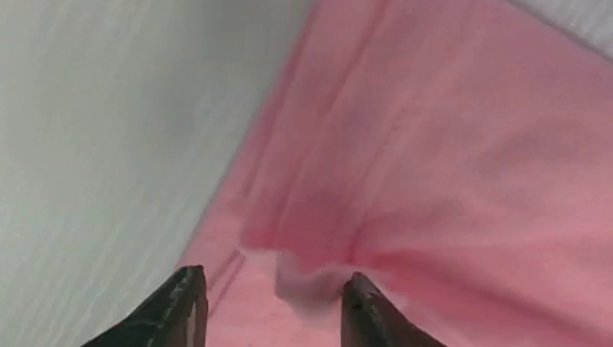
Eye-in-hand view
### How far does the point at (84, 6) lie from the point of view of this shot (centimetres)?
Roughly 16.0 cm from the viewpoint.

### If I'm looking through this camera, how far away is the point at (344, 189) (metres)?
Roughly 0.178 m.

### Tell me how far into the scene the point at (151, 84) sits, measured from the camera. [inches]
Estimated at 6.6 in.

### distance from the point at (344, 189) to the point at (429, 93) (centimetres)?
Somewhere around 3.5 cm.

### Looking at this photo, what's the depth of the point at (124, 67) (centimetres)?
Close to 16.7 cm.

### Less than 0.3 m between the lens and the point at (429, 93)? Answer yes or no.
yes

